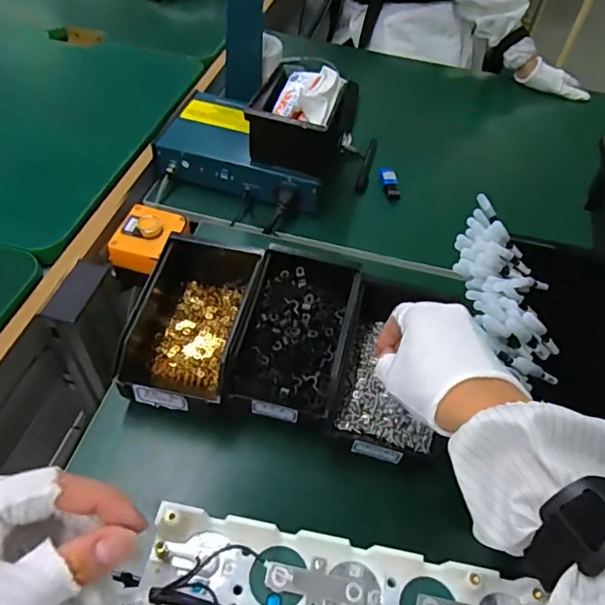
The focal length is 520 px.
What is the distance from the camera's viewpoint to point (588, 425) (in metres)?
0.274

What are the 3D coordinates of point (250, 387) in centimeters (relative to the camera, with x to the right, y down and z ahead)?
(-4.9, 8.0, 48.9)

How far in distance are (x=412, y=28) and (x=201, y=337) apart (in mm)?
859

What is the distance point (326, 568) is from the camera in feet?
0.962

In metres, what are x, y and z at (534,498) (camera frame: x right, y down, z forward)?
(0.116, 0.098, 0.259)

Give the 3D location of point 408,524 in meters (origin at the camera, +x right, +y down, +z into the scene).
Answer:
(0.089, 0.188, 0.438)

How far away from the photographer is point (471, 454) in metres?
0.284

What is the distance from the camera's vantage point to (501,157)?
3.505 ft

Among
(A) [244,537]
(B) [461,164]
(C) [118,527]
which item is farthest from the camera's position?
(B) [461,164]

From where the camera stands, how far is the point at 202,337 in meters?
0.545

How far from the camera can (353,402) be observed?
18.89 inches

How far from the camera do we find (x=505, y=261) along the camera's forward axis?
1.654 ft

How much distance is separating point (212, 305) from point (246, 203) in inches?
7.46

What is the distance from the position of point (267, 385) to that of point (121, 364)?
0.135 meters

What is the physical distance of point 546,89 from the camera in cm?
96.1

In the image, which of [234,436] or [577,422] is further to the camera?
[234,436]

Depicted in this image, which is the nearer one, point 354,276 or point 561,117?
point 354,276

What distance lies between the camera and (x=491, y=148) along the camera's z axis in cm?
107.4

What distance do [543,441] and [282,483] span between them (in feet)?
0.903

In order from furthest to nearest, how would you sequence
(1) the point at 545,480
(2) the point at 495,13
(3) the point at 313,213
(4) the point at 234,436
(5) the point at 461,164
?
(5) the point at 461,164
(2) the point at 495,13
(3) the point at 313,213
(4) the point at 234,436
(1) the point at 545,480

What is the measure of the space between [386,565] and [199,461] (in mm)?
231

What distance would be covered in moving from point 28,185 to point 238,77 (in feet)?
1.145

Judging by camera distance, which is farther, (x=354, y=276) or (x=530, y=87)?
(x=530, y=87)
